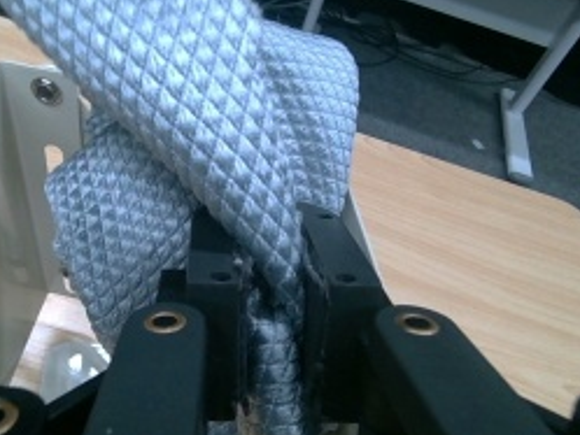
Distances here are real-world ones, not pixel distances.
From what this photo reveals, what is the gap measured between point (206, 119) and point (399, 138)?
5.097ft

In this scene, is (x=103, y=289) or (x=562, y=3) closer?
(x=103, y=289)

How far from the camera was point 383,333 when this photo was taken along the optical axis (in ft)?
0.23

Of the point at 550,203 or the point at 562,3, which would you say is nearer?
the point at 550,203

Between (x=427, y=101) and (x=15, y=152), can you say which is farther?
(x=427, y=101)

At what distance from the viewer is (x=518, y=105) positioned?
177.6 cm

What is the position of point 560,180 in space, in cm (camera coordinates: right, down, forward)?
(80.5, -11.1, 165.0)

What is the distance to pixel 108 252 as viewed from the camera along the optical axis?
97mm

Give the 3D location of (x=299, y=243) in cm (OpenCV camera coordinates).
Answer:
(0.1, 0.5, 9.1)

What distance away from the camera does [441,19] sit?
76.93 inches

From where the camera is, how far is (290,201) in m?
0.09

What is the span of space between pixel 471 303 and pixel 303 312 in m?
0.28

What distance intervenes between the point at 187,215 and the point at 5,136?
11.1 cm

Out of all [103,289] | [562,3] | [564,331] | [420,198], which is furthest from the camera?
[562,3]

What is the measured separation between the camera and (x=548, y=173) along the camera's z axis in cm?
165.9

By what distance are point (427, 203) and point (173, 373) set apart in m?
0.35

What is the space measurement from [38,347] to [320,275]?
21.1 cm

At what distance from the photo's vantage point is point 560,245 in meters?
0.40

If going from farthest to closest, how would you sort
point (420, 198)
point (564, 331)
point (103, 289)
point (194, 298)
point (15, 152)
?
point (420, 198) > point (564, 331) > point (15, 152) > point (103, 289) > point (194, 298)

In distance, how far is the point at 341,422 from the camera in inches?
3.33

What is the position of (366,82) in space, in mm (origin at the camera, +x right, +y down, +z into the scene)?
(249, -451, 1752)

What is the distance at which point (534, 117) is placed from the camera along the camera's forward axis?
6.142ft

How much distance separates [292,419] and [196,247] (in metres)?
0.03
